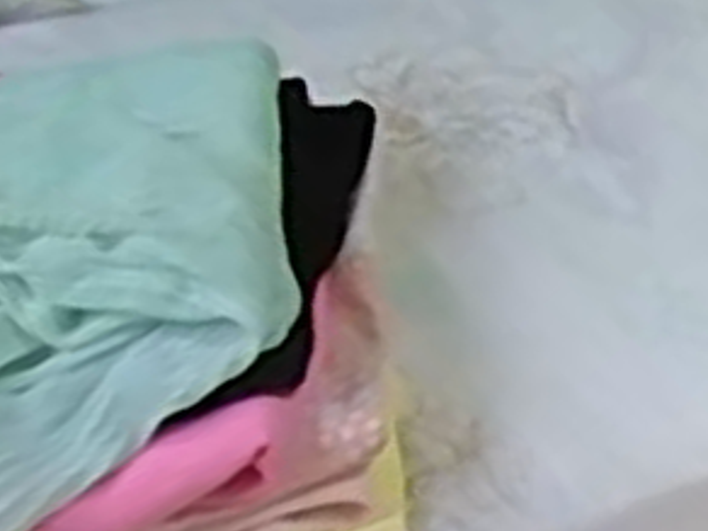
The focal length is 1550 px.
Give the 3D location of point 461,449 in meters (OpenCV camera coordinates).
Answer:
(0.041, 0.070, 0.587)

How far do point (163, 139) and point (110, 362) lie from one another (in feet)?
0.368

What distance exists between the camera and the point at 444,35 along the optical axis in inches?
32.01

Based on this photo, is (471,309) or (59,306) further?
(471,309)

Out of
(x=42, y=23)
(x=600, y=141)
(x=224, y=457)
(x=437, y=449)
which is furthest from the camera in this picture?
(x=42, y=23)

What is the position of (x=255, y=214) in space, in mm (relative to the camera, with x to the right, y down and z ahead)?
(-36, -19, 579)

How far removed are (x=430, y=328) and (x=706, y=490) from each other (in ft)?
0.453

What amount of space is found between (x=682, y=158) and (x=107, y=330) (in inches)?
12.17

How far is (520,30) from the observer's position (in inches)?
31.97

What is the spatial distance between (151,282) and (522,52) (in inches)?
12.45

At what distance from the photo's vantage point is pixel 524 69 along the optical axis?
2.540 feet

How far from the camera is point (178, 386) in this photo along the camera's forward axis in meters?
0.527

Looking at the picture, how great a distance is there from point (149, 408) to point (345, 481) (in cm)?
7.4

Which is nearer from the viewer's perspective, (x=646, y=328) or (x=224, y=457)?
(x=224, y=457)

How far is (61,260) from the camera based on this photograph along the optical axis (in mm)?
546

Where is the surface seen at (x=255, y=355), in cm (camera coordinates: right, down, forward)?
(-3.3, 3.0, 52.8)

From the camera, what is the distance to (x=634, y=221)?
2.263 feet

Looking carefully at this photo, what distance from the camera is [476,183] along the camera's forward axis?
71.0 cm

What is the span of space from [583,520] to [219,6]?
0.401m

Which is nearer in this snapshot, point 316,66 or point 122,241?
point 122,241

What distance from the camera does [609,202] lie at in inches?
27.55

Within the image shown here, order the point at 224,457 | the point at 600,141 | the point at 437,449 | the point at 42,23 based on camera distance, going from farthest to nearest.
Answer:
1. the point at 42,23
2. the point at 600,141
3. the point at 437,449
4. the point at 224,457

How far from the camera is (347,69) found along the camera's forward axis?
77.3 cm
